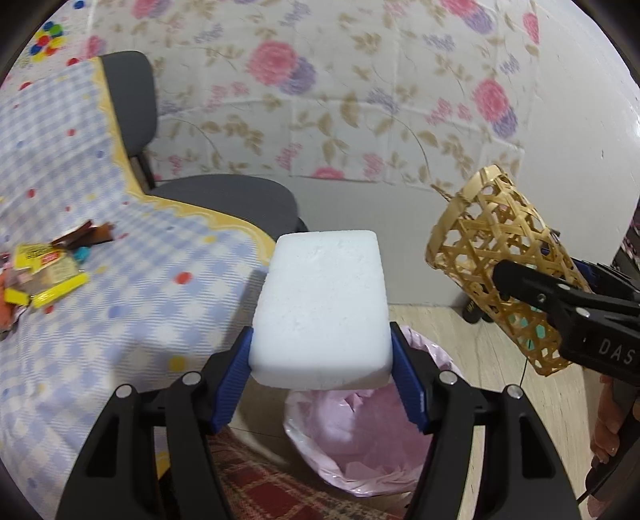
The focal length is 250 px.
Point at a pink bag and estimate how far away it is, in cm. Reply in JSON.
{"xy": [359, 439], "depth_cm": 35.1}
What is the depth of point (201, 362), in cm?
17.2
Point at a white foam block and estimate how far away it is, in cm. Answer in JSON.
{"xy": [321, 318], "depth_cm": 11.4}
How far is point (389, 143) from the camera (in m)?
0.48
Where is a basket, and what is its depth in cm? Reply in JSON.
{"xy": [487, 224], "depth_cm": 12.0}
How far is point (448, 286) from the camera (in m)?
0.74
